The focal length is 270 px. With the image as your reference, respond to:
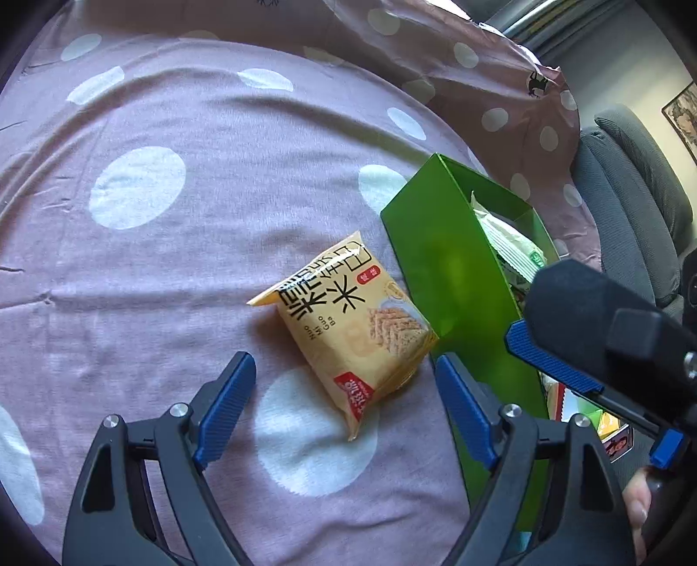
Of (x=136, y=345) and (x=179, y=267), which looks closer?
(x=136, y=345)

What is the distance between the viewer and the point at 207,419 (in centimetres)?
6.8

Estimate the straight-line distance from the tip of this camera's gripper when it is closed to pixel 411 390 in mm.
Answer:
55

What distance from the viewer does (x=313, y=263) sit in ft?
0.431

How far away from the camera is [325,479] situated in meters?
0.106

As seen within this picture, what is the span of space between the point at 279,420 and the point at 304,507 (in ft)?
0.156

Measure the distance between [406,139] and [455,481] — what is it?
1.087 feet

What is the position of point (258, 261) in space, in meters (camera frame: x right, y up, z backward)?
(-0.050, 0.013, -0.142)

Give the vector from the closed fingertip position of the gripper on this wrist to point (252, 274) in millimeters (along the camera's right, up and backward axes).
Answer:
(-52, 40, -6)

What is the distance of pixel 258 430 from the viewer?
105mm

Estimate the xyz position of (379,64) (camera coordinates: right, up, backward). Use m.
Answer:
(0.053, 0.383, -0.345)

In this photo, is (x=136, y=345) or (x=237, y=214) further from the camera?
(x=237, y=214)

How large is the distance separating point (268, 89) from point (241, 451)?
291 millimetres

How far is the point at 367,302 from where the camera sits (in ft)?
0.429

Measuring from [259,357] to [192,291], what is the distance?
47mm

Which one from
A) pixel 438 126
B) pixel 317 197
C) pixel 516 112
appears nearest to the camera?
pixel 317 197

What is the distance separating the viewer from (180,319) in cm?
10.9

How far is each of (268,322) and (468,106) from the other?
1.838 feet

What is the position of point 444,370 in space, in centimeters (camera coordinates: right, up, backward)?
(4.0, -3.5, -10.3)

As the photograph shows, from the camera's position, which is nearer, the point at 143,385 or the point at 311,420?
the point at 143,385

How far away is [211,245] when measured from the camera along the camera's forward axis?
131mm

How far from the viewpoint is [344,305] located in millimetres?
124

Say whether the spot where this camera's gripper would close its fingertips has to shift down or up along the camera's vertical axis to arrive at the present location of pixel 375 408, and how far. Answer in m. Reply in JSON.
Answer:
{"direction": "down", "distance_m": 0.033}

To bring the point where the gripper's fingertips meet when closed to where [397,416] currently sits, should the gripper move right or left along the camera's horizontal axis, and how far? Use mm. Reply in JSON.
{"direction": "right", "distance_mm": 29}

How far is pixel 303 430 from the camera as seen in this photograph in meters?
0.114

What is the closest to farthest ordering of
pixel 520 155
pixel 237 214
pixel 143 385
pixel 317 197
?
pixel 143 385, pixel 237 214, pixel 317 197, pixel 520 155
